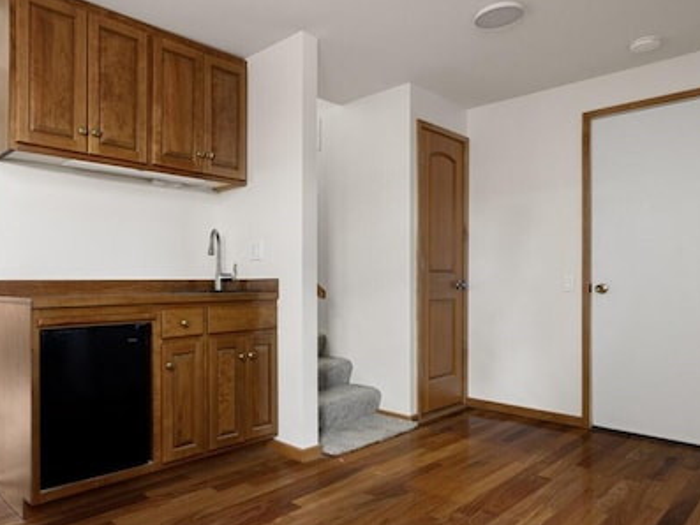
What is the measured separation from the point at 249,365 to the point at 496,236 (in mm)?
2373

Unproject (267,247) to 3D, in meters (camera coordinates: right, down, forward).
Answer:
(-0.52, -0.09, 3.08)

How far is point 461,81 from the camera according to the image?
3.85m

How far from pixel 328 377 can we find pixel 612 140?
8.39 feet

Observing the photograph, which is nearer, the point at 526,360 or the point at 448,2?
the point at 448,2

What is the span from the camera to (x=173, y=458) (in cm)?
249

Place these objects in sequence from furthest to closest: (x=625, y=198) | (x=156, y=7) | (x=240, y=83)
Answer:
(x=625, y=198) → (x=240, y=83) → (x=156, y=7)

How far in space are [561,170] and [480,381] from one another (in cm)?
173

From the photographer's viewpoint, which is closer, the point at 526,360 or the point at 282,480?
the point at 282,480

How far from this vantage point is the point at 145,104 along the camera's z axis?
2.65 m

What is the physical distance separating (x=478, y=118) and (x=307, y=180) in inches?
82.9

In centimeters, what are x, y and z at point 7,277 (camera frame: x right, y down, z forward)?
(-178, 8, 240)

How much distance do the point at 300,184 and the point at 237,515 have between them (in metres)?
1.73

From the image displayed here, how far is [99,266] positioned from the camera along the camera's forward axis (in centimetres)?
281

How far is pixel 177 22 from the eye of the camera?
8.84 feet

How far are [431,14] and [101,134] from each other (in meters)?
1.86

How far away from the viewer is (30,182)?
8.29ft

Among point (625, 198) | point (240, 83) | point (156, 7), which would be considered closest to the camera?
point (156, 7)

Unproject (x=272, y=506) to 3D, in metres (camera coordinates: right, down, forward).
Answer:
(-0.36, 1.10, 2.24)

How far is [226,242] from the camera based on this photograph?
3.34m

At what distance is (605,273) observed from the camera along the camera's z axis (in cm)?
379

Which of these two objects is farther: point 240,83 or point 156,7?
point 240,83

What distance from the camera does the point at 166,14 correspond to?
2.61m
